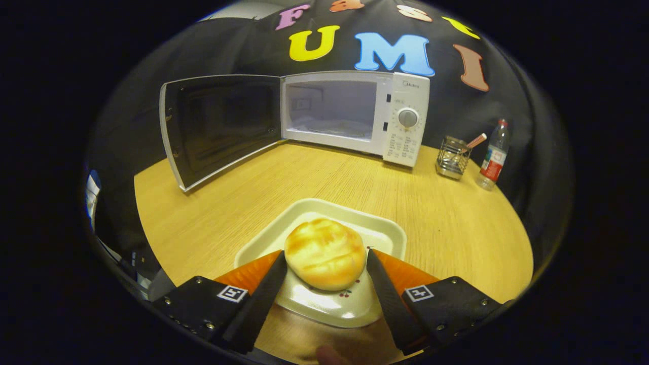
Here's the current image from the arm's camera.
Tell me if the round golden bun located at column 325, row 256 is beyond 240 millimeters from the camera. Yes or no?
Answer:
no
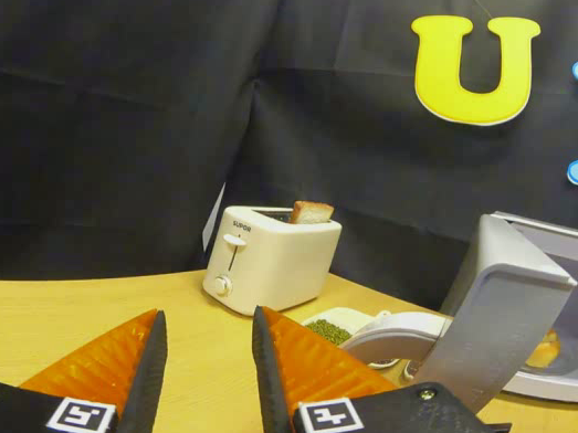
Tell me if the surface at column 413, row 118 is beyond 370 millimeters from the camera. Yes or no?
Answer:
yes
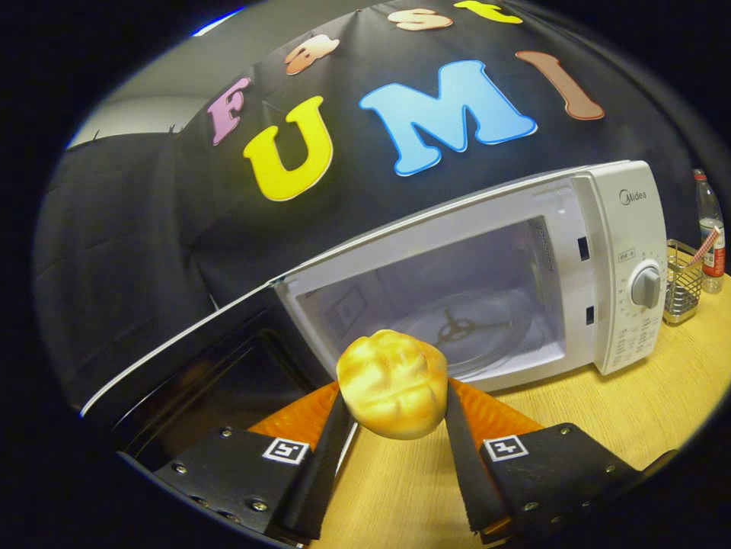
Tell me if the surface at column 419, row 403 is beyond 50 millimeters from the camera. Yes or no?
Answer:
yes
